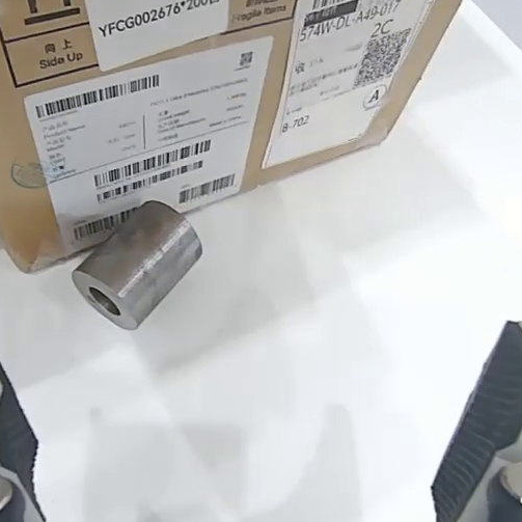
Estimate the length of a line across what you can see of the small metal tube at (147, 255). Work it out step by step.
Real span ≈ 5.7 cm
Endpoints: (95, 309), (185, 218)
Span in the image = √((185 − 95)² + (309 − 218)²) = 128 px
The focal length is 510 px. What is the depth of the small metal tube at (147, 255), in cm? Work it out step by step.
Depth = focal length × real span / span in the image = 510 × 5.7 / 128 = 22.7 cm
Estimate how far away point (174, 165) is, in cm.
21.6
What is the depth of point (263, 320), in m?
0.252
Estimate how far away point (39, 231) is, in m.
0.206
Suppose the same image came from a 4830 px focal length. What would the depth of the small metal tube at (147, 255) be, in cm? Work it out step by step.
Depth = focal length × real span / span in the image = 4830 × 5.7 / 128 = 215.1 cm
